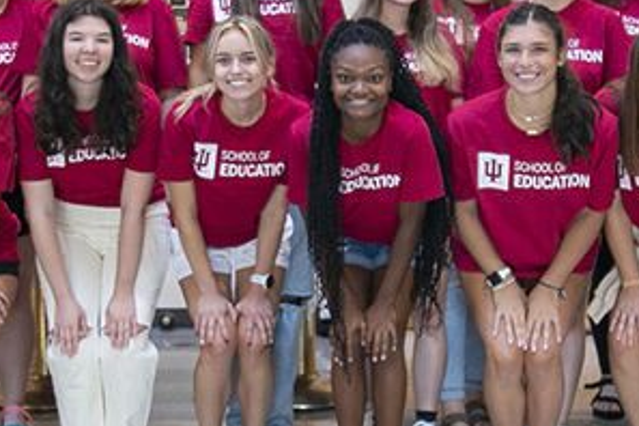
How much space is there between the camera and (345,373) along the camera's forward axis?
3894 mm

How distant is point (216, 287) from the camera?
4.14 m

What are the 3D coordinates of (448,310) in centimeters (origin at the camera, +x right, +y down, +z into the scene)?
(43, 33, 461)

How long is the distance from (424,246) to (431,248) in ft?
0.06

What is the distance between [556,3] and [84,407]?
1.97 meters

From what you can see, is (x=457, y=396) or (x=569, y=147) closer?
(x=569, y=147)

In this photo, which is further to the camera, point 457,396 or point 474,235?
point 457,396

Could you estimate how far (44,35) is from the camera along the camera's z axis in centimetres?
455

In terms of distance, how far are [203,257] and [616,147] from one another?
4.07 feet

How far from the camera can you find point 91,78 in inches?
159

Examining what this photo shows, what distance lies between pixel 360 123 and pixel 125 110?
2.43 feet

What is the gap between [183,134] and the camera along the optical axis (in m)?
4.03

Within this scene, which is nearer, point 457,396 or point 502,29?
point 502,29

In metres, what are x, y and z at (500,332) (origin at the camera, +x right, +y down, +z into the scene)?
(0.51, 0.33, 3.87)

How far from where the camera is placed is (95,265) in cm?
422

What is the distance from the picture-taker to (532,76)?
12.2 ft

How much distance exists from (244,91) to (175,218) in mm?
436

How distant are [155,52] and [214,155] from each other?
856 mm

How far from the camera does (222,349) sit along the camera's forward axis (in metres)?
4.09

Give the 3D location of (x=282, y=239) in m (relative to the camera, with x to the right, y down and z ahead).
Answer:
(-0.11, 0.08, 4.30)

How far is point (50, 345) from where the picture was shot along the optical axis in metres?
4.18
